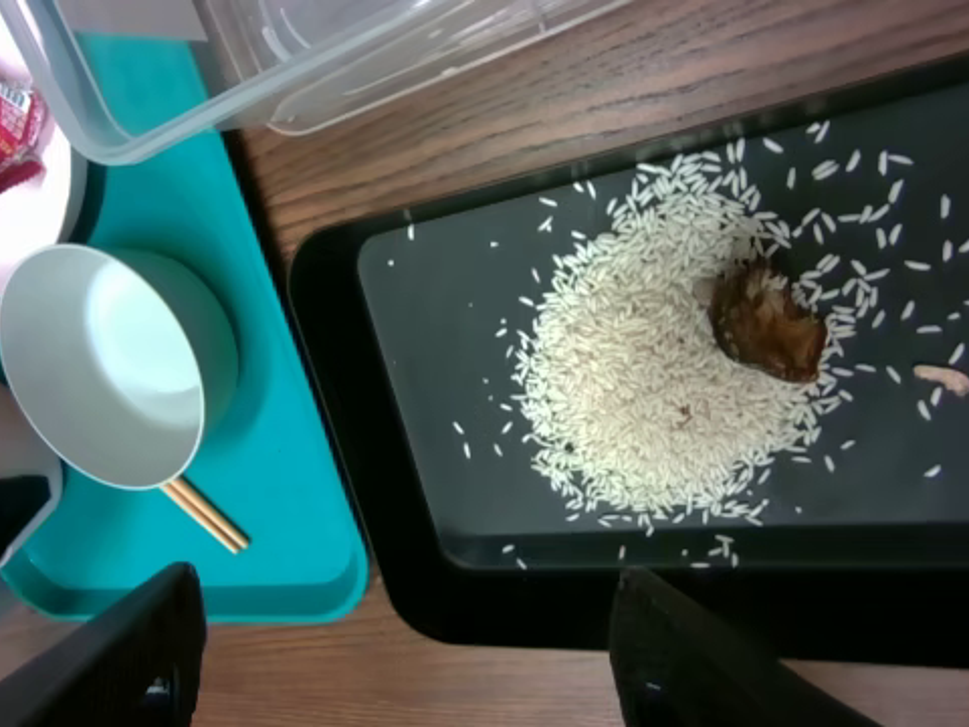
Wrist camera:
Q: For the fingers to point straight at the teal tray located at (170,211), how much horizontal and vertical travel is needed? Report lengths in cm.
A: 11 cm to the left and 1 cm up
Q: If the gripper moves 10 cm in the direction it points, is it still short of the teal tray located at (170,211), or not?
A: yes
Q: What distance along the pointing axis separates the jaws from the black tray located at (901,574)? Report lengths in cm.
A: 12 cm
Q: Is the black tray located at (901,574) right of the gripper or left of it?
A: right
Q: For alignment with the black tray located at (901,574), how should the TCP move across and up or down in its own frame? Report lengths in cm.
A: 18 cm to the right and 10 cm down
